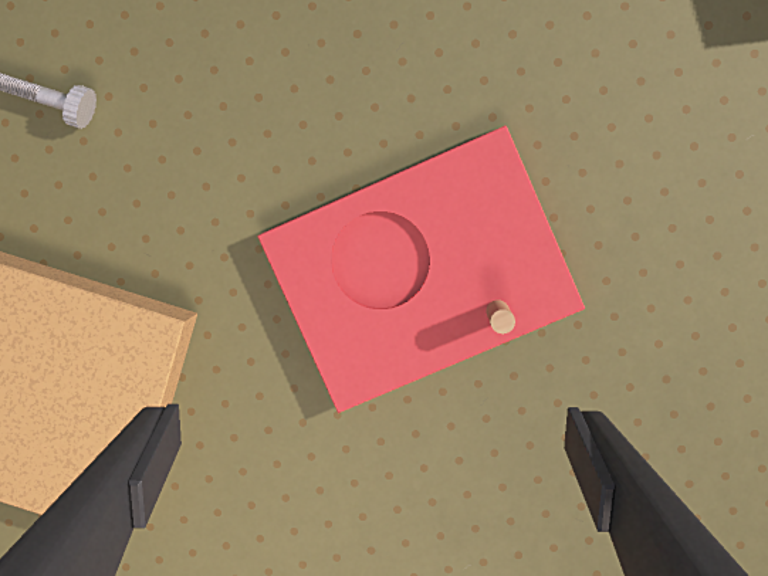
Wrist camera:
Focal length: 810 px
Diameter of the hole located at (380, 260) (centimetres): 5
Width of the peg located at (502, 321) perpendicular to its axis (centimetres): 1
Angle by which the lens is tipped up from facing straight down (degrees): 9
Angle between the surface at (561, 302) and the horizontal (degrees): 0
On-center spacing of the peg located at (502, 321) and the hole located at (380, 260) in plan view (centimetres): 6
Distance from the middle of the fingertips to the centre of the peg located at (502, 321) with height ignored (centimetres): 5
